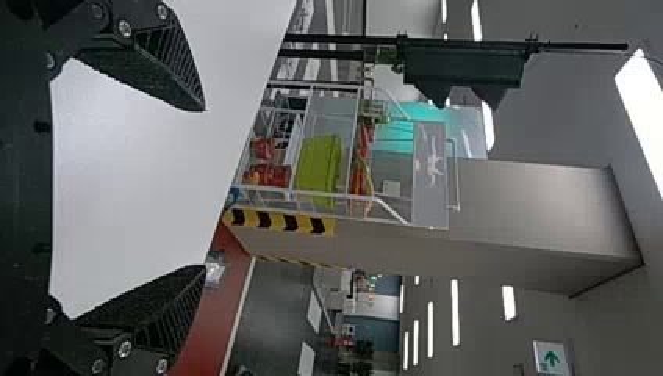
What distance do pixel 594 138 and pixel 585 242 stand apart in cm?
100.5

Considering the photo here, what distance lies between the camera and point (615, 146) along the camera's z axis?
2.410 m

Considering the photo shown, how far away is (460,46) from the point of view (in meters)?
2.010

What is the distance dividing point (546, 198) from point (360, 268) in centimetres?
150.8

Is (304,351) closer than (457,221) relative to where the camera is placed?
No

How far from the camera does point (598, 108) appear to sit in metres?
2.665

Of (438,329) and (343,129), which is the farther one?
(438,329)

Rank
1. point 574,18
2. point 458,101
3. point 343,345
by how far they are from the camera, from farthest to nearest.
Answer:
point 343,345
point 458,101
point 574,18

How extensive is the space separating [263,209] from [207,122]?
4.610 feet

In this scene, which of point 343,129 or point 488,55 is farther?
point 343,129

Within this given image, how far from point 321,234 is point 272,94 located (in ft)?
4.253

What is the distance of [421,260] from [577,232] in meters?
1.033

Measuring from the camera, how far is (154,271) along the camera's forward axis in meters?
0.408

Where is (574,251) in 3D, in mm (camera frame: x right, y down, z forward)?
(1497, 408, 2116)

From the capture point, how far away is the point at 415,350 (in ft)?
29.802

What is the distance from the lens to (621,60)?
2.464 metres

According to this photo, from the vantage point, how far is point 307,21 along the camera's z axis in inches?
166.49

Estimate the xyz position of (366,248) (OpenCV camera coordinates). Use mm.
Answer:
(224, 459, 2531)

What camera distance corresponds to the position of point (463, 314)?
5751 millimetres

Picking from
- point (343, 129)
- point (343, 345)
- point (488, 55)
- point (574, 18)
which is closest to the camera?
point (488, 55)

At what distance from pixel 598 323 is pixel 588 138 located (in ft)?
4.674

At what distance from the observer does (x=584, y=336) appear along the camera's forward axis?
2.543m

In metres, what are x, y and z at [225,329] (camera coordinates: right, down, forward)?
(-0.878, 1.135, 2.681)
